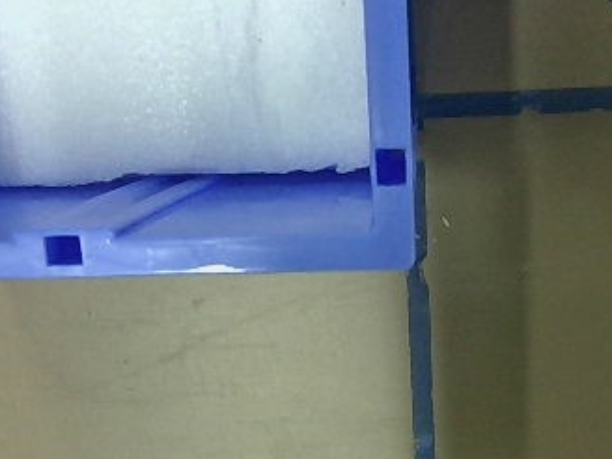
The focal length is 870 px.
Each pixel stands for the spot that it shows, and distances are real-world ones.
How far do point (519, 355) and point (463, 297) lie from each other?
38 mm

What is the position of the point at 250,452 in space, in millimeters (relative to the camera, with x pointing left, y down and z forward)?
(27, 107, 415)

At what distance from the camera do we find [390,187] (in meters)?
0.244

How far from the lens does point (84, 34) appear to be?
357mm

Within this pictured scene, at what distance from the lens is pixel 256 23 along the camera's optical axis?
0.348 m

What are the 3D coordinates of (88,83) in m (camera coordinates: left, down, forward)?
(0.084, -0.057, 0.360)

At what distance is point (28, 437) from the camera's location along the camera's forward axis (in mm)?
428

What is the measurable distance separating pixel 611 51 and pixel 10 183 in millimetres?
254

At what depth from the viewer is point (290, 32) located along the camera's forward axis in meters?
0.347

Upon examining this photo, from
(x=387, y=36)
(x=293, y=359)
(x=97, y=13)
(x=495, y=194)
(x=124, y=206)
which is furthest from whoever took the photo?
(x=293, y=359)

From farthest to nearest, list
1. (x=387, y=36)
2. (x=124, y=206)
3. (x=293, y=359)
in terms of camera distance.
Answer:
(x=293, y=359) → (x=124, y=206) → (x=387, y=36)

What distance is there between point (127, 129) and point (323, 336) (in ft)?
0.408

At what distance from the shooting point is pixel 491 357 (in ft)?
1.283

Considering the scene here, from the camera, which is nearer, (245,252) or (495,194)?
(245,252)

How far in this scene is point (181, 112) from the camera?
35.8 centimetres

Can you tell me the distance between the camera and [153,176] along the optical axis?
370 mm

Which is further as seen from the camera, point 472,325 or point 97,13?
point 472,325

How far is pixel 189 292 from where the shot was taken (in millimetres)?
405

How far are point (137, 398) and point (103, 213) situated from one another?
0.501 ft

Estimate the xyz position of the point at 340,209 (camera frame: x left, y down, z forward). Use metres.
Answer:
(-0.012, -0.006, 0.289)

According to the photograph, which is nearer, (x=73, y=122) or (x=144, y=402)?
(x=73, y=122)

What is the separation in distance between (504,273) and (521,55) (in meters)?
0.095

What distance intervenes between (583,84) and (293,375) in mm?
185
